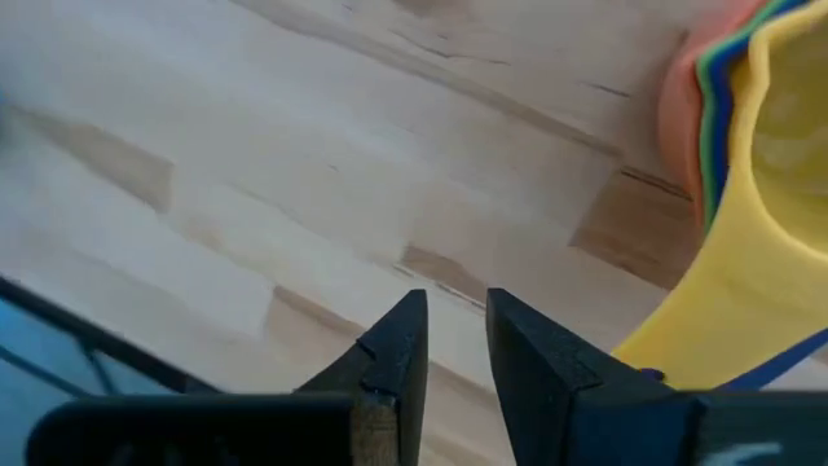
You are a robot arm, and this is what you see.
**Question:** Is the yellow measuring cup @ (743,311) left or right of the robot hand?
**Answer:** right

